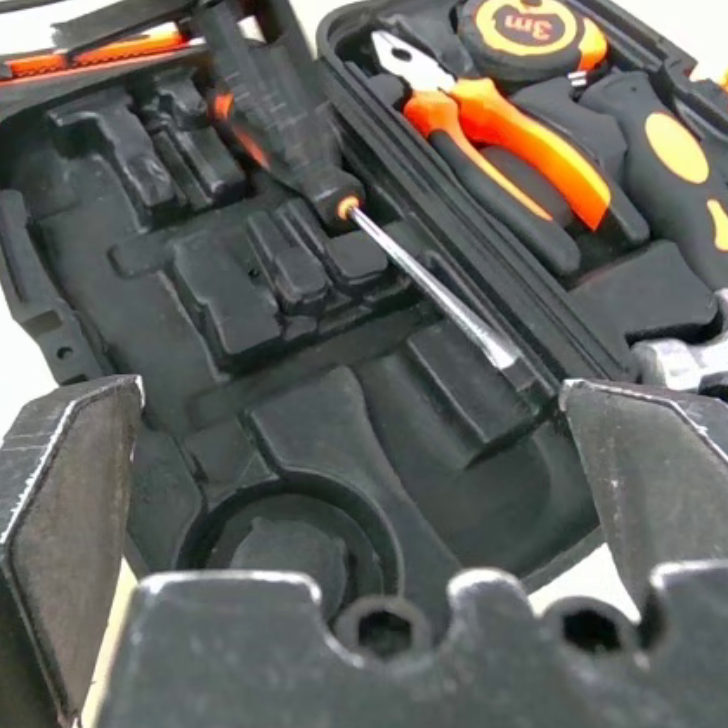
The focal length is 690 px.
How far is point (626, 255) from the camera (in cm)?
24.3
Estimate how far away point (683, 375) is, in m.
0.21
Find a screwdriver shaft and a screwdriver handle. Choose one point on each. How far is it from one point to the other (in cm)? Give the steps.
Screwdriver shaft: pixel (500, 351), depth ≈ 21.9 cm
Screwdriver handle: pixel (673, 182), depth ≈ 25.3 cm
Gap in the image plane ≈ 9.7 cm
Depth gap = 25.3 - 21.9 = 3.4 cm
Total distance = sqrt(gap in the image plane^2 + depth gap^2) = sqrt(9.7^2 + 3.4^2) = 10.3 cm
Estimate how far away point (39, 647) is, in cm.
6.3
